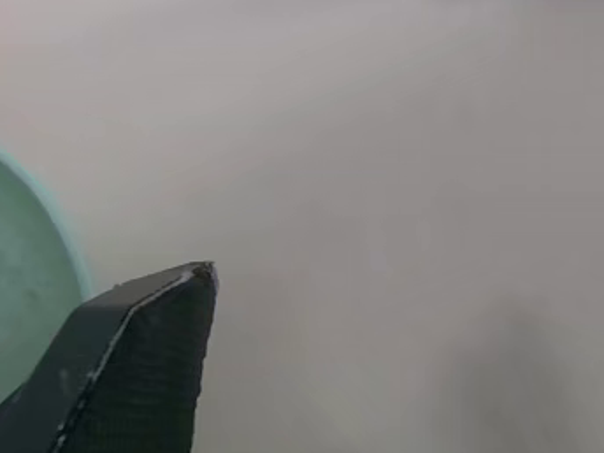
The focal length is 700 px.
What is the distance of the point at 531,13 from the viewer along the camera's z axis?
185 millimetres

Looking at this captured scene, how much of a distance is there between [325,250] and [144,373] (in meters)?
0.072

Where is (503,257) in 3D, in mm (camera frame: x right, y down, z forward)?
(41, 6, 139)

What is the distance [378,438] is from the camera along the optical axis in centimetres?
11.9

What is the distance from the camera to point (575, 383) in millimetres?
120

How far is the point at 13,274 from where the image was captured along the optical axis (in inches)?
5.81

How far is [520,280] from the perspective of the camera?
13.5 centimetres

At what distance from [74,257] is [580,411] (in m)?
0.100

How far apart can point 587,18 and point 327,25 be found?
0.235ft

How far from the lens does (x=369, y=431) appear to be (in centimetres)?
12.0

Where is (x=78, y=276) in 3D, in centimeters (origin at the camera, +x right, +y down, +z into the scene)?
(-4.3, 1.0, 13.9)

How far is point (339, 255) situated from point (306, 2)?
9.1 centimetres

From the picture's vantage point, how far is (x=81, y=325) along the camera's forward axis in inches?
3.02

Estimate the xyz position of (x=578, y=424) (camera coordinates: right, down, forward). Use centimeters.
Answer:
(4.8, 3.4, 11.5)

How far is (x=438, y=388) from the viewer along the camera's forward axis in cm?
12.4

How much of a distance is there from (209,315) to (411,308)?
0.047 meters

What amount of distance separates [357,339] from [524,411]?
0.033m

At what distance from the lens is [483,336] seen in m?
0.129
